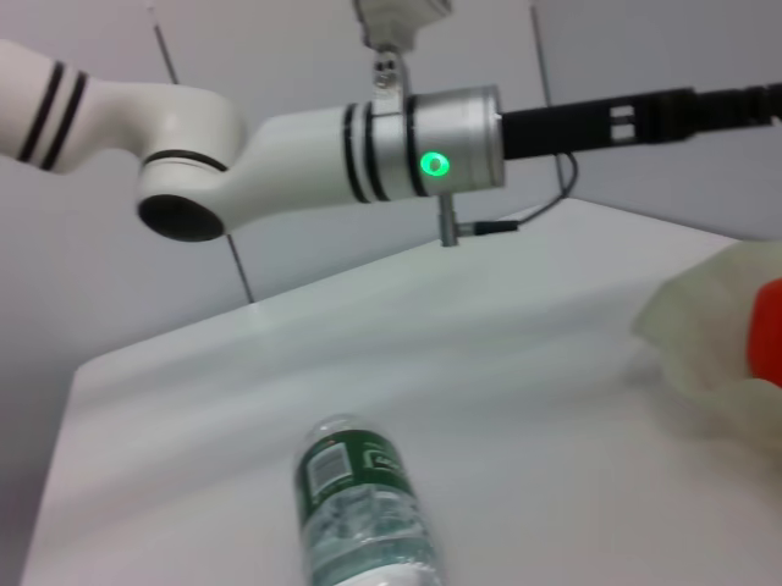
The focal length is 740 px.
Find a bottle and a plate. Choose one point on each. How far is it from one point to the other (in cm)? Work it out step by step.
Bottle: pixel (361, 507), depth ~ 33.3 cm
Plate: pixel (703, 324), depth ~ 45.8 cm
Gap across the image ~ 21.8 cm
Depth gap = 45.8 - 33.3 = 12.5 cm
Total distance = sqrt(gap across the image**2 + depth gap**2) = sqrt(21.8**2 + 12.5**2) = 25.1 cm
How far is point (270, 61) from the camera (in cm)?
78.3
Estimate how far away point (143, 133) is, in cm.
44.3
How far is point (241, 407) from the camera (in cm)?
59.7
